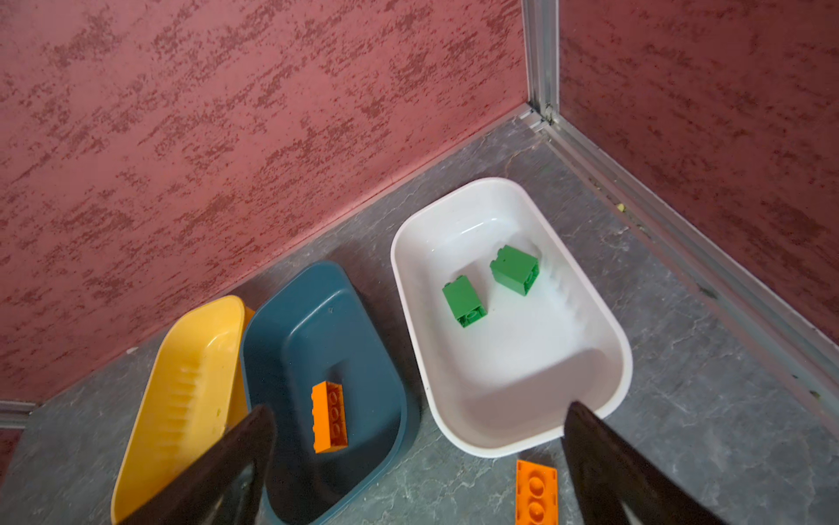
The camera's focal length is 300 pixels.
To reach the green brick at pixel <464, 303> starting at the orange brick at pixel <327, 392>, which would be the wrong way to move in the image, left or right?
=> left
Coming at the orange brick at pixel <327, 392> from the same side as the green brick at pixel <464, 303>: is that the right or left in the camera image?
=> right
